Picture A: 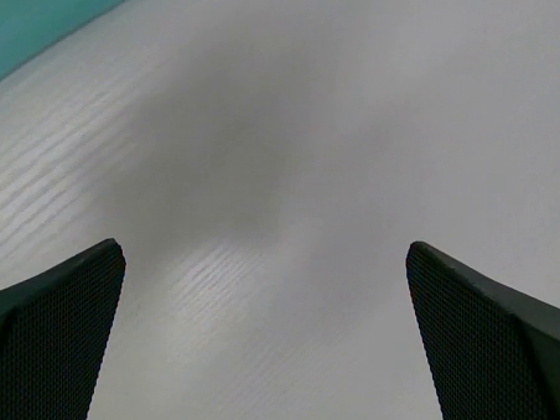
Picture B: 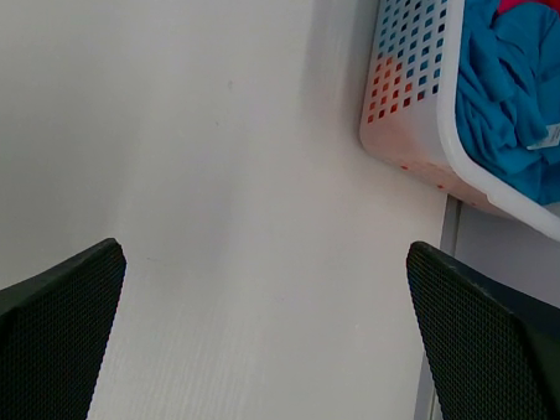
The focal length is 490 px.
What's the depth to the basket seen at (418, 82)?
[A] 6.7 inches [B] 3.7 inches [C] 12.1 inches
C
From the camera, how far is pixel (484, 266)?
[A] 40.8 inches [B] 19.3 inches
B
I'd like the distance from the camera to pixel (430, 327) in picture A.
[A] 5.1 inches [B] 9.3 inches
A
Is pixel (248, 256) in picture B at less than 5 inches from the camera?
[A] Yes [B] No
B
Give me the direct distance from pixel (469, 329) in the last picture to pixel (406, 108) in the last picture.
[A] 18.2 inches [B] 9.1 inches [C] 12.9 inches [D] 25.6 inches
B
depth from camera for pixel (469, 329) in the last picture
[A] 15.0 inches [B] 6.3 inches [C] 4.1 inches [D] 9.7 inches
C
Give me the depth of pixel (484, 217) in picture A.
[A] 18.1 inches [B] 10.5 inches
B
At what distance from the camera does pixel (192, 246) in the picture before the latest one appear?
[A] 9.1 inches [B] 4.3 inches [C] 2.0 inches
A
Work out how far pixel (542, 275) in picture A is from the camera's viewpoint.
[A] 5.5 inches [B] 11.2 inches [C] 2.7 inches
B
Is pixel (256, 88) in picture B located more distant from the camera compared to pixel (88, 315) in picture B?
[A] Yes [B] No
A
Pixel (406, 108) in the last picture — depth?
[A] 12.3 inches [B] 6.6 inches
A
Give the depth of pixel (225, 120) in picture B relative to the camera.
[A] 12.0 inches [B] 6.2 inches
A
